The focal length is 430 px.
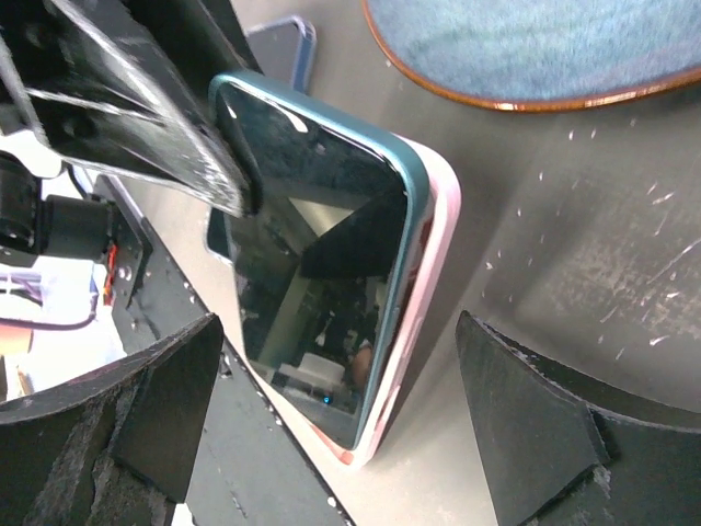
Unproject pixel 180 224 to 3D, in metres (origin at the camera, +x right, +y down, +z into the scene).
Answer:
(-0.141, -0.035, 0.353)

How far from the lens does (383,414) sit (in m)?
0.158

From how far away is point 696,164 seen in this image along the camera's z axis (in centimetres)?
11.8

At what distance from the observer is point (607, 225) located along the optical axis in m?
0.132

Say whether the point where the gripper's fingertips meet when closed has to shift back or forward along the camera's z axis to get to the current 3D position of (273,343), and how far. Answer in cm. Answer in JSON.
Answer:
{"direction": "forward", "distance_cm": 2.2}

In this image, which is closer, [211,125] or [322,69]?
[211,125]

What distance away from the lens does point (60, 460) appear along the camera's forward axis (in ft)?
0.212

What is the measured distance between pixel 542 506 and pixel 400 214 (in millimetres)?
67

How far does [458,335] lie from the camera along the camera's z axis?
149 mm

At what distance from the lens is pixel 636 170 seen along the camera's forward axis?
0.128 meters

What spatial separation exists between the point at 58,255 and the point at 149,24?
0.350 meters

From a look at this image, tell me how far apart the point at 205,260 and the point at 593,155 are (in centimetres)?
26.0

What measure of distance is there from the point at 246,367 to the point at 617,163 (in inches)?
8.71

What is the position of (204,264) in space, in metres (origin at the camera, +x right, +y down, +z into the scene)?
(-0.108, -0.002, 0.318)

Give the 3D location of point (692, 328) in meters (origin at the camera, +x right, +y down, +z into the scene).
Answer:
(0.093, 0.017, 0.115)

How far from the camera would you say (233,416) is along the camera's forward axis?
0.268 m

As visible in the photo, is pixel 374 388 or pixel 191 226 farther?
pixel 191 226

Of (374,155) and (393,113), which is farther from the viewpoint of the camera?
(393,113)

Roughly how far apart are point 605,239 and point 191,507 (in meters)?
0.299

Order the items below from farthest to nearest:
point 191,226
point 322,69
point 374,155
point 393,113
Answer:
point 191,226, point 322,69, point 393,113, point 374,155

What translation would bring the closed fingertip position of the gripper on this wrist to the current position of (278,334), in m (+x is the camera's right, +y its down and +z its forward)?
(-0.024, 0.006, 0.015)

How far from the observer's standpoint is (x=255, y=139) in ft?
0.382

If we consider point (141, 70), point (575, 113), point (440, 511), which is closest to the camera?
point (141, 70)

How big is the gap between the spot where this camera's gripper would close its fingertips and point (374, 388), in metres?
0.024

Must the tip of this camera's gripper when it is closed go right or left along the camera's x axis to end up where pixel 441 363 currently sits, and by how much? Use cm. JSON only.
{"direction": "right", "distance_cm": 4.0}

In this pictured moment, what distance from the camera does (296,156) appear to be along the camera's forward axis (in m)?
0.109

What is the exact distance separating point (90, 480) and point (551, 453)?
0.274ft
